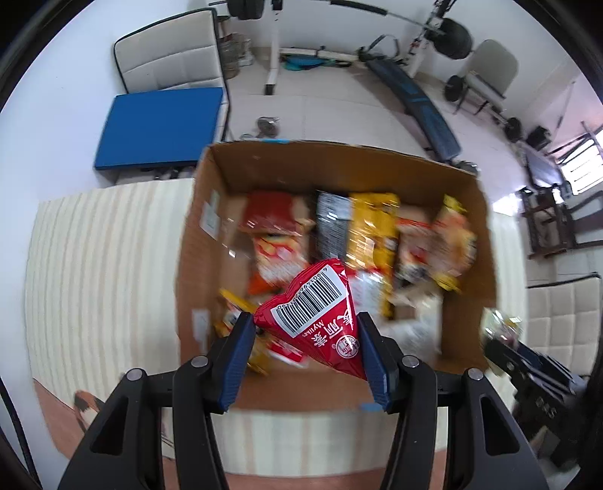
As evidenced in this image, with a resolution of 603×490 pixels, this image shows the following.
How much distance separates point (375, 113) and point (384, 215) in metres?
1.298

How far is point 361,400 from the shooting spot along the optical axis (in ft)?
0.563

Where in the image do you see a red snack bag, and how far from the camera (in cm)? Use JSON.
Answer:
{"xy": [317, 317], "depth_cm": 10.0}

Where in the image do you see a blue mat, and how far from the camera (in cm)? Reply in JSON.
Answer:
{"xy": [158, 128], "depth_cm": 50.8}

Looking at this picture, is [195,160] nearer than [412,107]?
Yes

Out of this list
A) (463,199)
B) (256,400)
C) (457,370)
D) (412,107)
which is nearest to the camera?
(256,400)

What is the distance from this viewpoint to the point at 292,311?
10.2 centimetres

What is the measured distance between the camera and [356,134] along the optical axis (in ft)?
3.770

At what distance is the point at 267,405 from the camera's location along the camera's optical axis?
0.163 meters

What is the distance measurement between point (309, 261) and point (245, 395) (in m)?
0.163

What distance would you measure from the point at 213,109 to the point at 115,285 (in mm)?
566

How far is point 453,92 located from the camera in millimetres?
1209

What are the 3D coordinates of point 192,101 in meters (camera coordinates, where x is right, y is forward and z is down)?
(-0.343, 0.535, -0.466)

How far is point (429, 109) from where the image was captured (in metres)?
1.068

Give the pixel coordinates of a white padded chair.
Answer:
[170,53]

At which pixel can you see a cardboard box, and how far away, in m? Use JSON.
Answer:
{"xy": [211, 211], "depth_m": 0.229}

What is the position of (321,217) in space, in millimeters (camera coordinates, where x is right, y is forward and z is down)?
(20, 264, -41)

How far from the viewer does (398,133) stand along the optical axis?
118.5cm

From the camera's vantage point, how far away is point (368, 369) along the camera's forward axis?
0.085 m

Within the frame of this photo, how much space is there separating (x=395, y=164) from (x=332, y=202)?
3.41 inches

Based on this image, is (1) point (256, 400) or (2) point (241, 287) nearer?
(1) point (256, 400)
